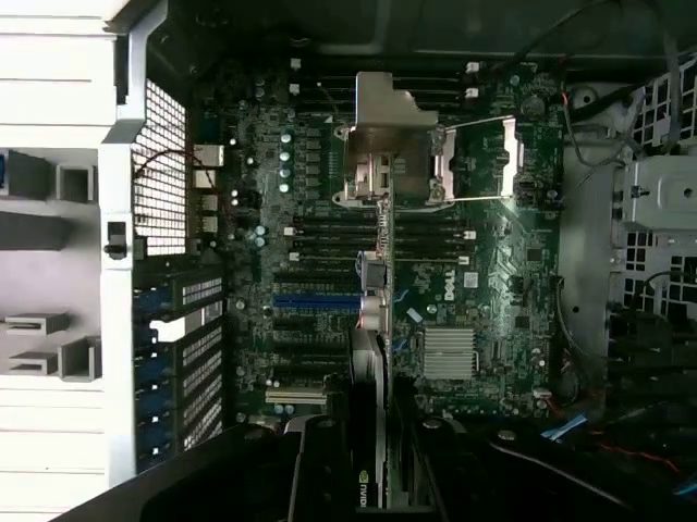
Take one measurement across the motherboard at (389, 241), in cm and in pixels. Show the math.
Actual size ≈ 29.7 cm
Endpoints: (205, 246), (558, 237)
Size in the image = √((558 - 205)² + (246 - 237)²) = 353 px
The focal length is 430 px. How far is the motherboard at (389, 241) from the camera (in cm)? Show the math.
Distance from the camera = focal length × actual size / size in the image = 430 × 29.7 / 353 = 36.2 cm
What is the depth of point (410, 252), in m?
0.363
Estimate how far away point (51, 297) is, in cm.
38.6
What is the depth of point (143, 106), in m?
0.229
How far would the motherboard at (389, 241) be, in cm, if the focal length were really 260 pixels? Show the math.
Distance from the camera = focal length × actual size / size in the image = 260 × 29.7 / 353 = 21.9 cm
